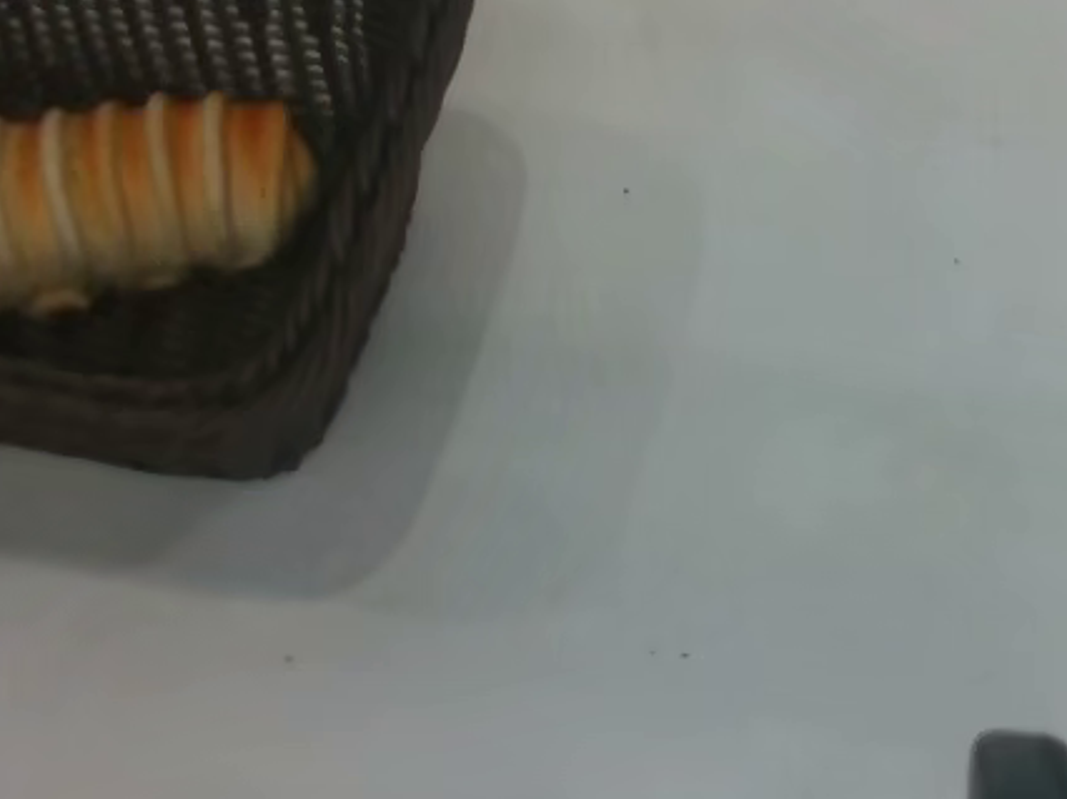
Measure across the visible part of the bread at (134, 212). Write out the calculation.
Physical size ≈ 5.6 cm
Edges: (119, 106), (145, 287)
Size in pixels = √((145 − 119)² + (287 − 106)²) = 183 px
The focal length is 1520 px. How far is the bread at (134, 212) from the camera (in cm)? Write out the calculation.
Depth = focal length × physical size / size in pixels = 1520 × 5.6 / 183 = 46.5 cm
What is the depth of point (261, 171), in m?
0.481
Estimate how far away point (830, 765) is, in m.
0.445
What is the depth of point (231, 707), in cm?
44.9
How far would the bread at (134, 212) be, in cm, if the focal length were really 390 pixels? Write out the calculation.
Depth = focal length × physical size / size in pixels = 390 × 5.6 / 183 = 11.9 cm
